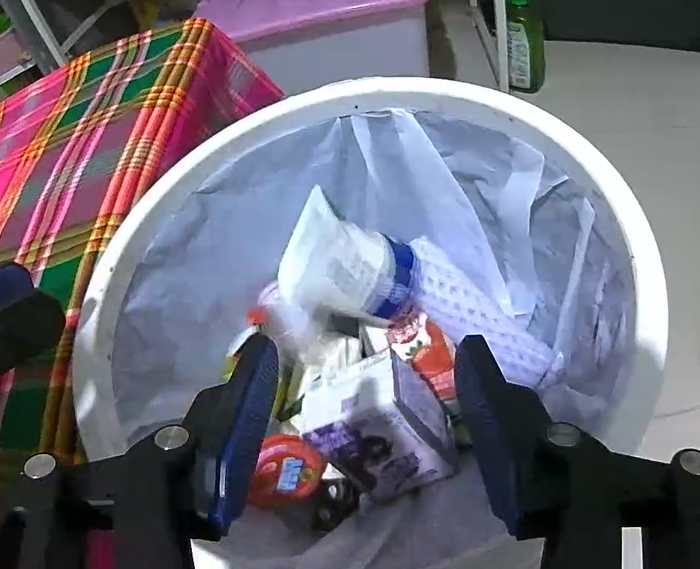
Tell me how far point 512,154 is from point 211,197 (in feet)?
0.525

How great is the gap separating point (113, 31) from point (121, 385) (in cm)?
127.8

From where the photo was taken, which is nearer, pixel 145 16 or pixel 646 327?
pixel 646 327

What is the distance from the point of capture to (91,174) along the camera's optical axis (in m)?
0.266

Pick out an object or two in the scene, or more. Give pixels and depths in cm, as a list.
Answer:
- red lid (288, 468): 22.9 cm

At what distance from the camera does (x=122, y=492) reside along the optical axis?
6.5cm

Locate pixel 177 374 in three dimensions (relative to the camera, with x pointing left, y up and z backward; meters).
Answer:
(0.087, -0.047, -0.222)

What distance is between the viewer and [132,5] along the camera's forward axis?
104.6 centimetres

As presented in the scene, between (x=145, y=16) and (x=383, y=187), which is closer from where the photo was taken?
(x=383, y=187)

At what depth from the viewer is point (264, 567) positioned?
12.3 centimetres

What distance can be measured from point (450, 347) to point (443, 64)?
102.2 cm

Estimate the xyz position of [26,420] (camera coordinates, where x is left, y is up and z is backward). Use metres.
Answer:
(0.153, -0.069, -0.173)

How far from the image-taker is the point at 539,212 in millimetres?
208

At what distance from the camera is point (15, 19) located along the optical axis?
711 millimetres

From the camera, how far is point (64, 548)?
0.187ft

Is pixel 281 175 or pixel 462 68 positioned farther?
pixel 462 68

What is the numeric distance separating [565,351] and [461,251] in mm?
89

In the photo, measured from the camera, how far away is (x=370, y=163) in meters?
0.254
